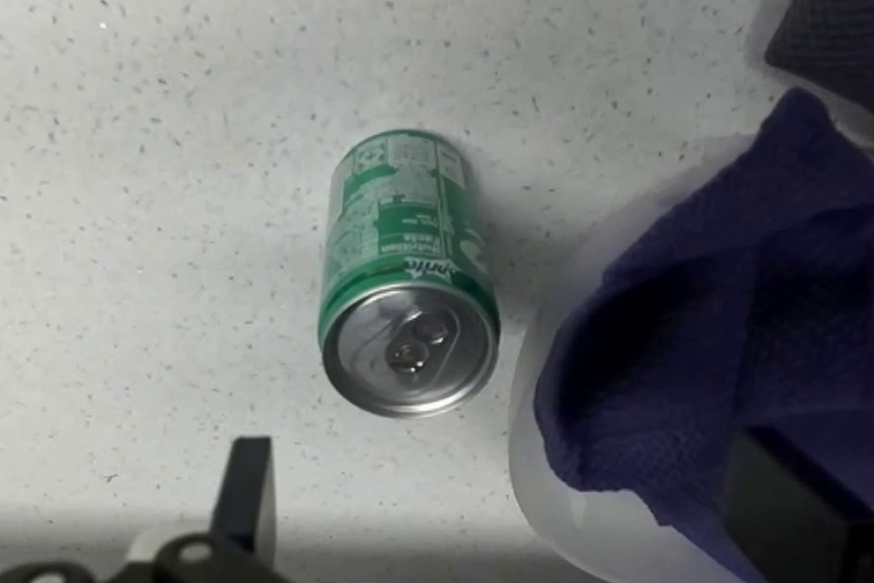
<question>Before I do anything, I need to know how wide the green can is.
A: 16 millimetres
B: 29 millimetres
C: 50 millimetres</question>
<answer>C</answer>
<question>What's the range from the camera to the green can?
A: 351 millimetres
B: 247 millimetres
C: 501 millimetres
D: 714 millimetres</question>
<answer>B</answer>
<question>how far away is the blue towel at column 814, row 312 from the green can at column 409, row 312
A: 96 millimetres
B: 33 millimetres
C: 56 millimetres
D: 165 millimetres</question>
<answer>D</answer>
